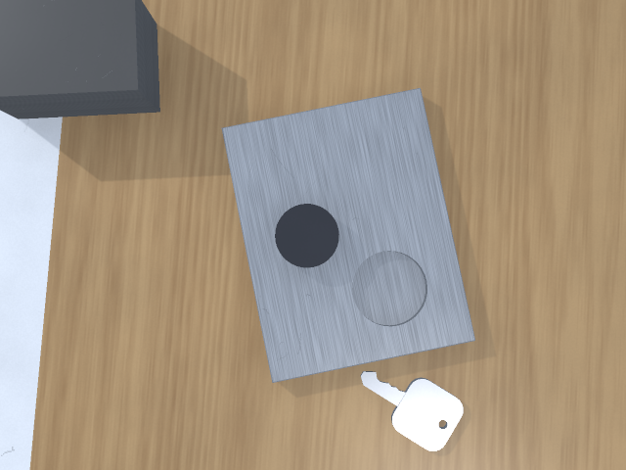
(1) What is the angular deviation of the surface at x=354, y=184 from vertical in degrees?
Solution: 90 degrees
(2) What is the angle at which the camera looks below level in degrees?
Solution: 87 degrees
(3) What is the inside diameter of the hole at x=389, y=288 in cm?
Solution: 3.3 cm
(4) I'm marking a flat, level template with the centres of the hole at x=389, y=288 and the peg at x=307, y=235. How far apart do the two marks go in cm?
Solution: 4.3 cm
